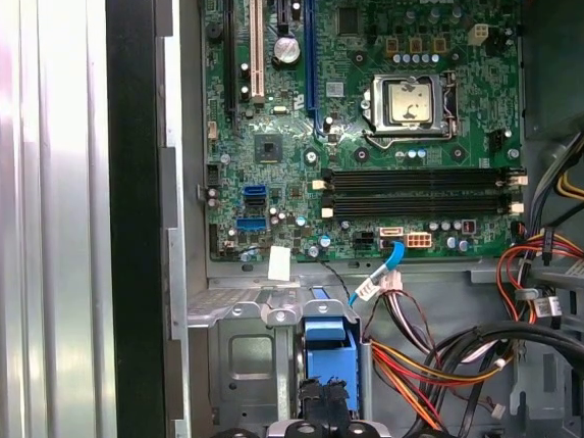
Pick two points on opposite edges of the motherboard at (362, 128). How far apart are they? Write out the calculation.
Real size ≈ 24.6 cm
Edges: (205, 128), (519, 128)
Size in the image = 519 - 205 = 314 px
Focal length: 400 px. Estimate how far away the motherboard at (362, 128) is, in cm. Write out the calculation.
Distance from the camera = focal length × real size / size in the image = 400 × 24.6 / 314 = 31.3 cm
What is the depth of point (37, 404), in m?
0.33
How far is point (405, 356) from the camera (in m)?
0.26
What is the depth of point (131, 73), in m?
0.15
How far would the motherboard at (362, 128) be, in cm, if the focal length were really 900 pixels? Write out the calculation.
Distance from the camera = focal length × real size / size in the image = 900 × 24.6 / 314 = 70.5 cm
